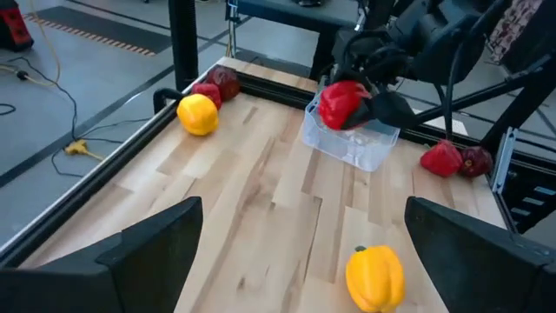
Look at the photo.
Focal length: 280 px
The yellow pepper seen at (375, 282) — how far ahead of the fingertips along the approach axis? Around 18.3 cm to go.
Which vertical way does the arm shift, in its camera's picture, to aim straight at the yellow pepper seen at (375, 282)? Down, as the camera sees it.
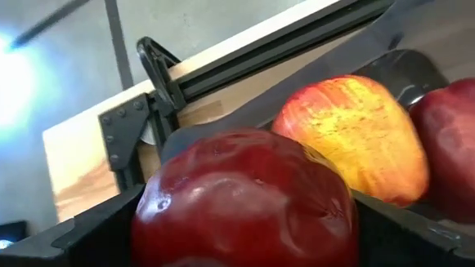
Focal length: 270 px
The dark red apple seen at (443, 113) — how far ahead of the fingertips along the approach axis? Around 4.3 cm to go.
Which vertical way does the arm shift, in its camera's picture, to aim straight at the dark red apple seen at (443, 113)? Up, as the camera sees it.
